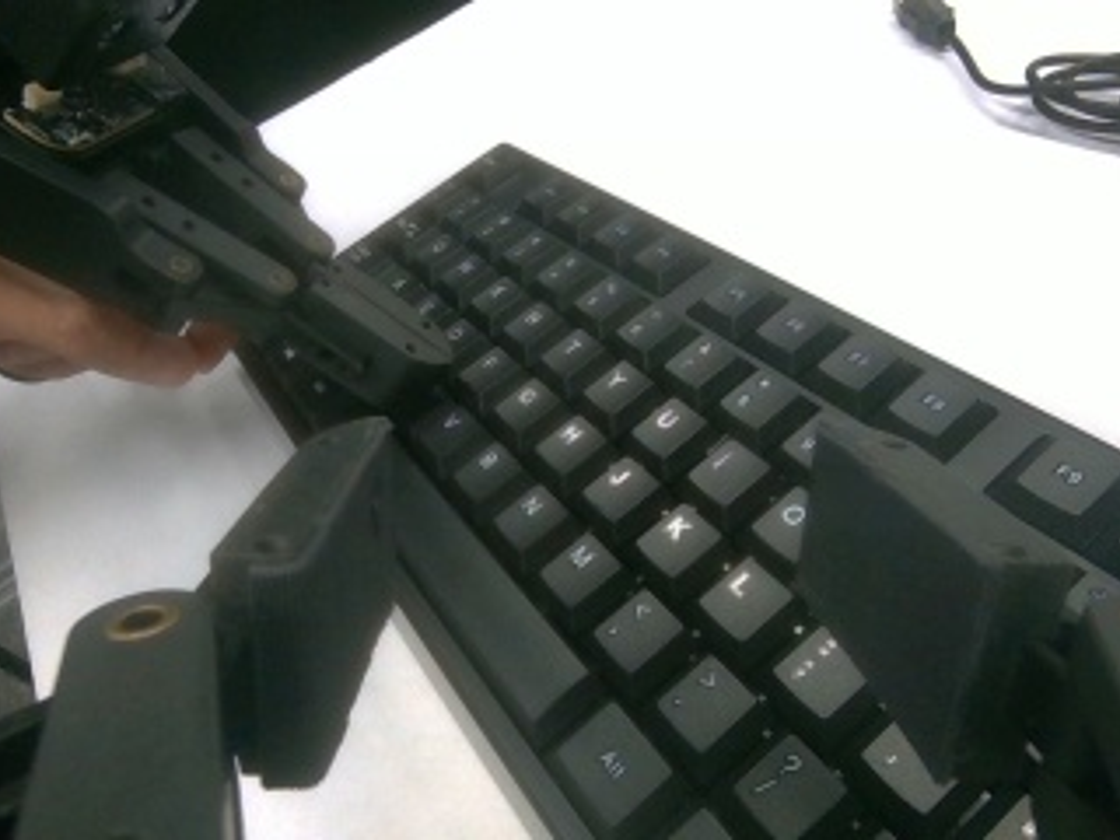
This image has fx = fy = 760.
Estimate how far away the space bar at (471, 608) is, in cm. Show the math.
Physical size ≈ 1.7 cm
Opposite edges: (448, 628), (510, 577)
Size in the image = sqrt((510 - 448)^2 + (628 - 577)^2) = 80 px
Depth = focal length * physical size / size in the image = 760 * 1.7 / 80 = 16.1 cm
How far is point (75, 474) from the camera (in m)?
0.26
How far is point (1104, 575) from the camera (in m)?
0.13
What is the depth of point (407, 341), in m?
0.20
